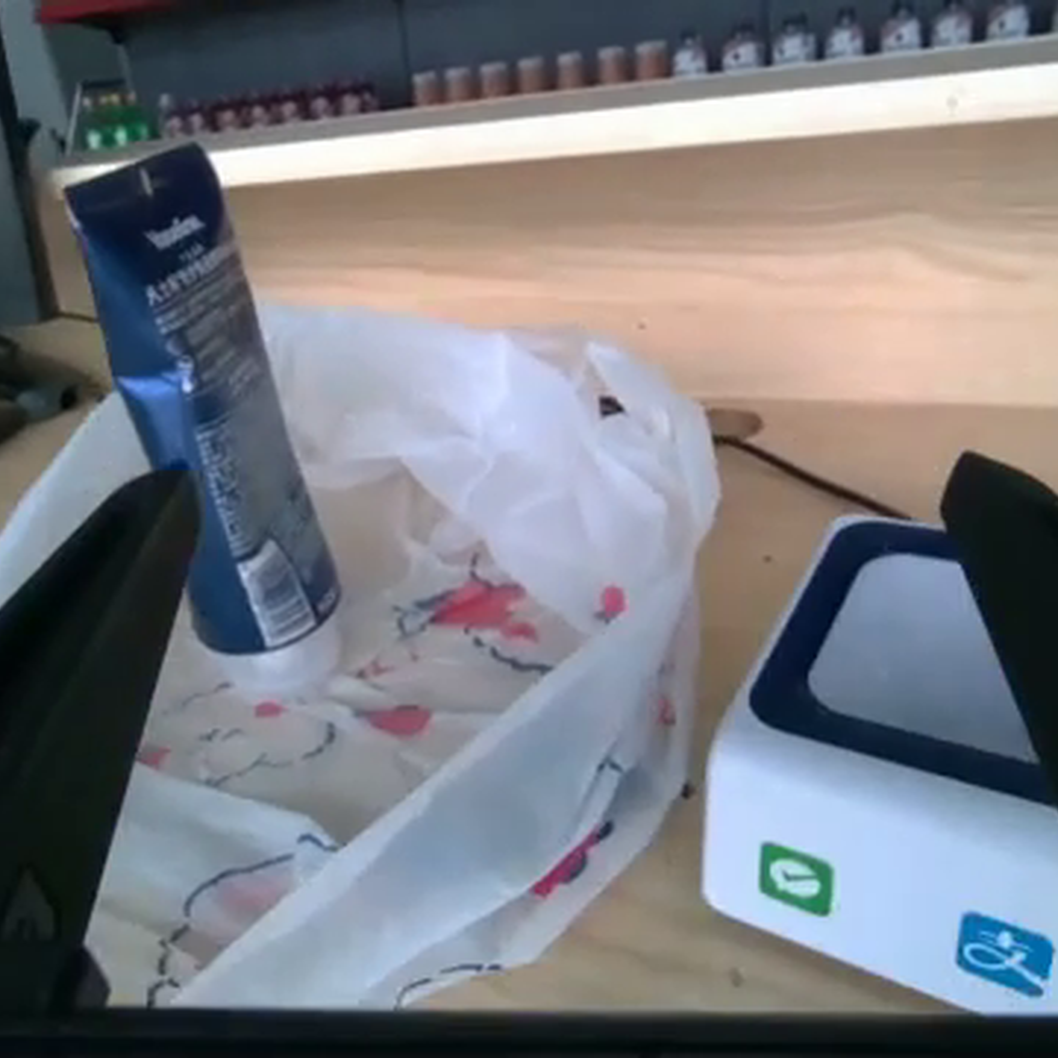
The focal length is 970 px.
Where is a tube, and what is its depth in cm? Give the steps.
Pixel: (207, 412)
Opposite edges: (131, 165), (277, 649)
Size in pixels = √((277 - 131)² + (649 - 165)²) = 506 px
True size ≈ 16.7 cm
Depth = focal length · true size / size in pixels = 970 · 16.7 / 506 = 32.0 cm
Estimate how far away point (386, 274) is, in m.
0.62
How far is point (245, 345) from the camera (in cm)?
33.5
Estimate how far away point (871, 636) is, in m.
0.26
